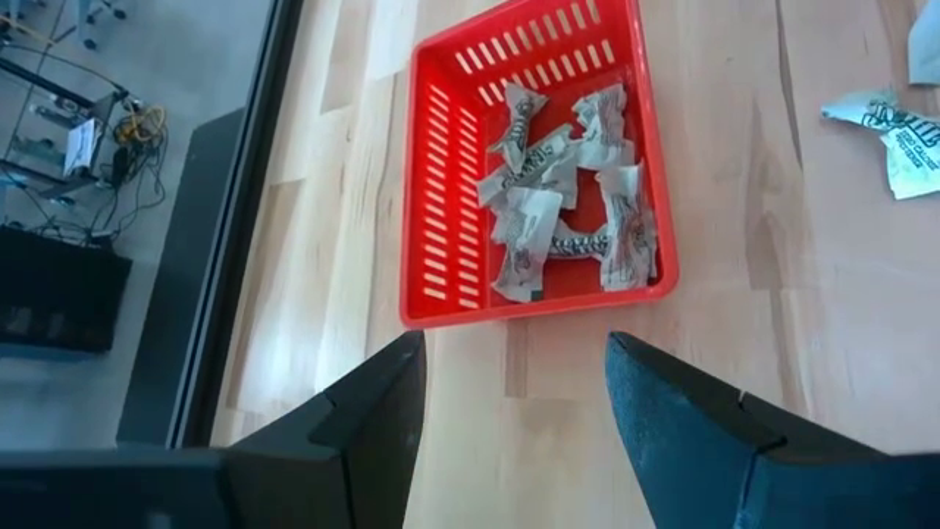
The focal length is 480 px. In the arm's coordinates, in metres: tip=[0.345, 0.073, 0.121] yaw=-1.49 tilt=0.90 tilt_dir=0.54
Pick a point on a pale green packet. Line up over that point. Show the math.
Pale green packet: pixel (870, 109)
Going straight down, the gripper lands at: (631, 413)
Offset right in the picture ≈ 0.106 m
Offset up in the picture ≈ 0.100 m
Picture right, in the arm's axes = (cos(yaw), sin(yaw)) = (cos(-1.49), sin(-1.49)) = (0.081, -0.997)
Picture up, in the arm's axes = (-sin(yaw), cos(yaw)) = (0.997, 0.081)
Move = offset right × picture right + offset up × picture up = 0.106 × (0.081, -0.997) + 0.100 × (0.997, 0.081) = (0.108, -0.098) m
Target = tip + move = (0.345, 0.073) + (0.108, -0.098) = (0.453, -0.025) m
Distance to move = √(0.108² + (-0.098)²) = 0.146 m
Lined up already (within 0.02 m)? 0.146 ≥ 0.02, so no
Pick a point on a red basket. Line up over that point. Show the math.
Red basket: pixel (560, 46)
Going straight down, the gripper lands at: (631, 413)
Offset right in the picture ≈ -0.002 m
Offset up in the picture ≈ 0.174 m
Picture right, in the arm's axes = (cos(yaw), sin(yaw)) = (cos(-1.49), sin(-1.49)) = (0.081, -0.997)
Picture up, in the arm's axes = (-sin(yaw), cos(yaw)) = (0.997, 0.081)
Move = offset right × picture right + offset up × picture up = -0.002 × (0.081, -0.997) + 0.174 × (0.997, 0.081) = (0.173, 0.016) m
Target = tip + move = (0.345, 0.073) + (0.173, 0.016) = (0.518, 0.089) m
Distance to move = √(0.173² + 0.016²) = 0.174 m
Lined up already (within 0.02 m)? 0.174 ≥ 0.02, so no
